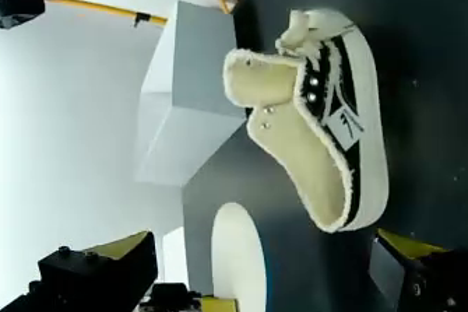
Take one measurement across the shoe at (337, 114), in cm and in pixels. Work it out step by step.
Physical size: about 13.0 cm
Opposite edges: (273, 156), (377, 89)
Size in pixels = sqrt((377 - 273)^2 + (156 - 89)^2) = 124 px
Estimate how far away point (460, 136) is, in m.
0.21
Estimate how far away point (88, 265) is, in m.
0.07
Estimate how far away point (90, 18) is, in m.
1.74
